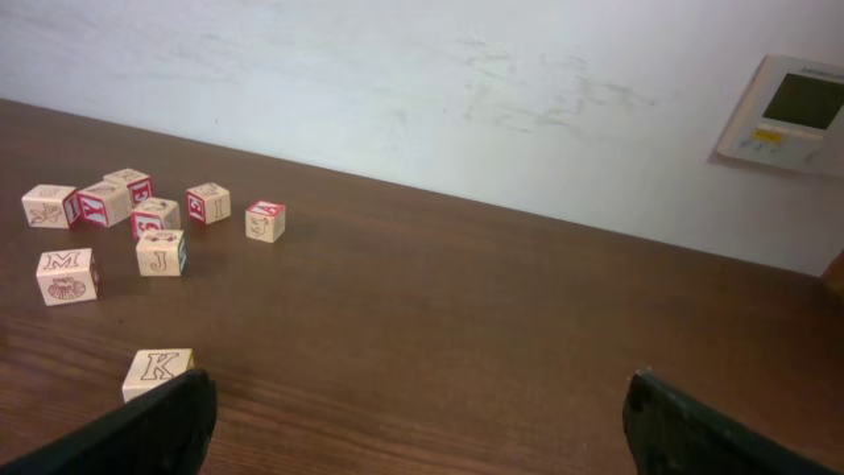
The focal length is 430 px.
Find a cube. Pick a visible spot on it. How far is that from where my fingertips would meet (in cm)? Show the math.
Where the fingertips would meet: pixel (417, 393), depth ≈ 9.5 cm
Cube: pixel (50, 202), depth ≈ 38.1 cm
Forward = object depth − fingertip depth = 38.1 − 9.5 = 28.6 cm
Right of the fingertips ≈ -33.1 cm
Down from the fingertips ≈ -6.5 cm
Straight-line distance = √(forward² + right² + down²) = √(28.6² + (-33.1)² + (-6.5)²) = 44.2 cm
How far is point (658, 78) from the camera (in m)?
0.525
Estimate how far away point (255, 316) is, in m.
0.346
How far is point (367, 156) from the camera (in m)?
0.621
